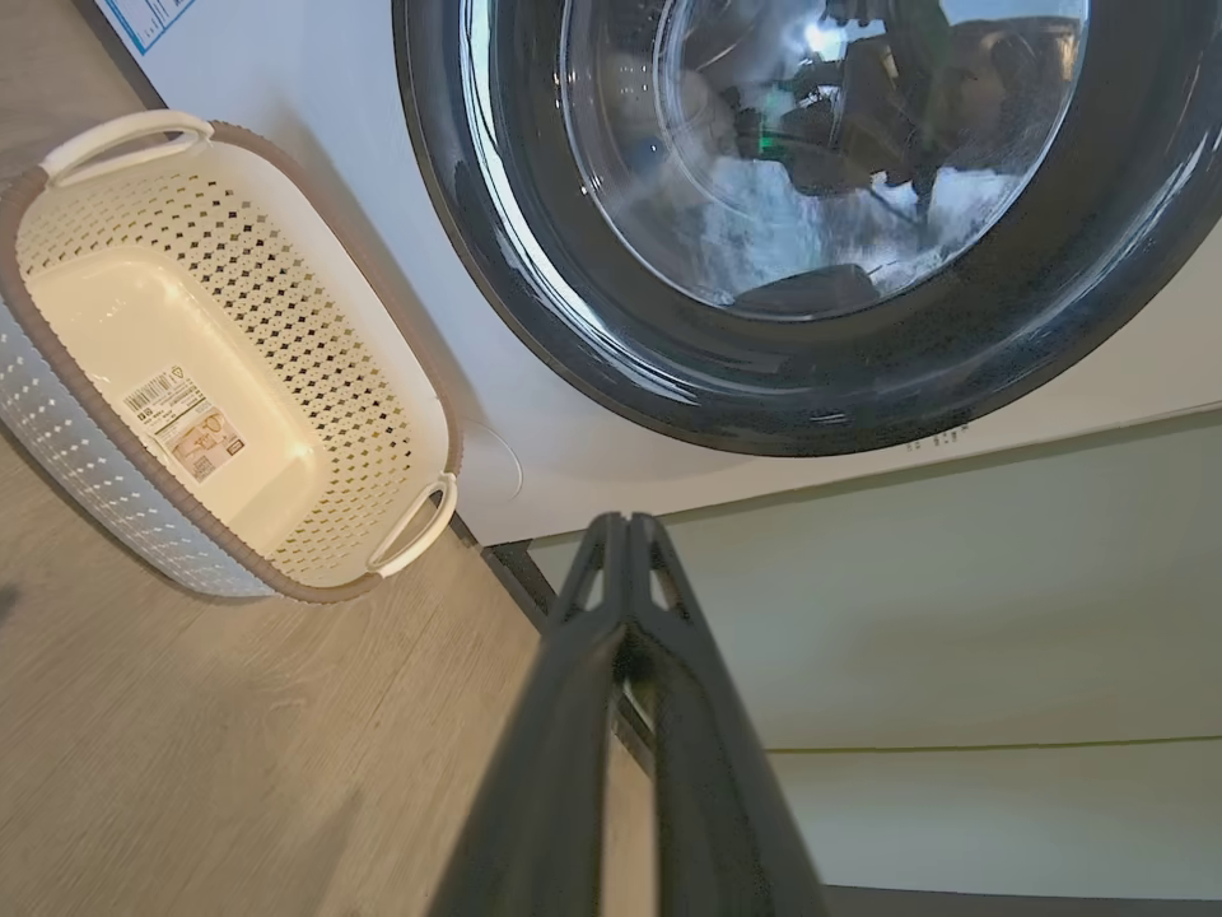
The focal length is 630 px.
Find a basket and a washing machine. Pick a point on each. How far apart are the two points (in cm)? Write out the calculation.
Basket: pixel (192, 364), depth ≈ 48.1 cm
Washing machine: pixel (803, 243), depth ≈ 42.6 cm
Difference in the image plane ≈ 46.7 cm
Depth difference = 48.1 − 42.6 = 5.5 cm
Total distance = √(difference in the image plane² + depth difference²) = √(46.7² + 5.5²) = 47.0 cm
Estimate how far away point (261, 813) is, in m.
0.454
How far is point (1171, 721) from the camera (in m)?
0.586
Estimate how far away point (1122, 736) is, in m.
0.619
